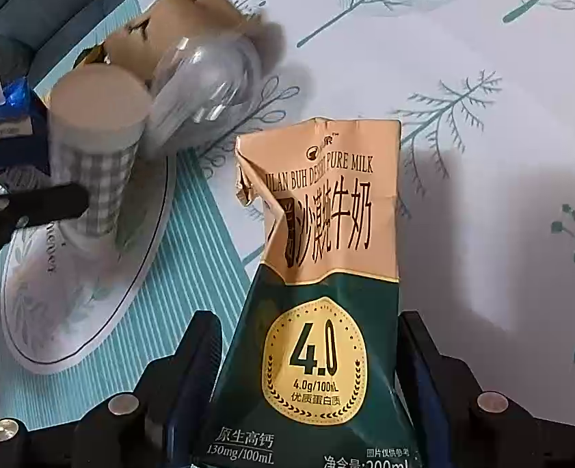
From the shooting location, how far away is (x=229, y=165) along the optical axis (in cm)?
23.0

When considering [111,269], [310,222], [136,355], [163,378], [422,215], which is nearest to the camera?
[163,378]

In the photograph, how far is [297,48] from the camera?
25.1cm

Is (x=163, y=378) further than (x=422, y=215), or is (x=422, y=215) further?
(x=422, y=215)

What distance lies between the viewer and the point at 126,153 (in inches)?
7.83

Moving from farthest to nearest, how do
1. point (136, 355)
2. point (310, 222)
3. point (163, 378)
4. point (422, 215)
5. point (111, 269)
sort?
point (111, 269) → point (136, 355) → point (422, 215) → point (310, 222) → point (163, 378)

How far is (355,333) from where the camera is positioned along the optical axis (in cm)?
10.0

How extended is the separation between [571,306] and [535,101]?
95mm

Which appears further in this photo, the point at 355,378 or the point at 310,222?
the point at 310,222

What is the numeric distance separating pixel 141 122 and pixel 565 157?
0.196 metres

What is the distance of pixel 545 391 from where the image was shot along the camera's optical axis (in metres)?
0.116

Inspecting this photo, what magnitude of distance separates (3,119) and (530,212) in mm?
301

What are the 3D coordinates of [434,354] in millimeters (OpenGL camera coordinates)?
(35, -29, -95)

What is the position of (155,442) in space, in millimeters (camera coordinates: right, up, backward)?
(-27, -42, -74)

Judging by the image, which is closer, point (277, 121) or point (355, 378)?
point (355, 378)

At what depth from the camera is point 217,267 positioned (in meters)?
0.202

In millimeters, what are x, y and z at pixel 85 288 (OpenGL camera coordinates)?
(-128, -35, -245)

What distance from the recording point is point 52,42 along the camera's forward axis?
1665 mm

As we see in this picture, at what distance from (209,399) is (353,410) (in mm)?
35

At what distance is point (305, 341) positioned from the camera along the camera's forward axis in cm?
10.2

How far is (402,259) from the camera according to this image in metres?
0.161

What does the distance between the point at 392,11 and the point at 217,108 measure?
4.87 inches

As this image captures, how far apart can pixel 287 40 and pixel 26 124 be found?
7.24 inches
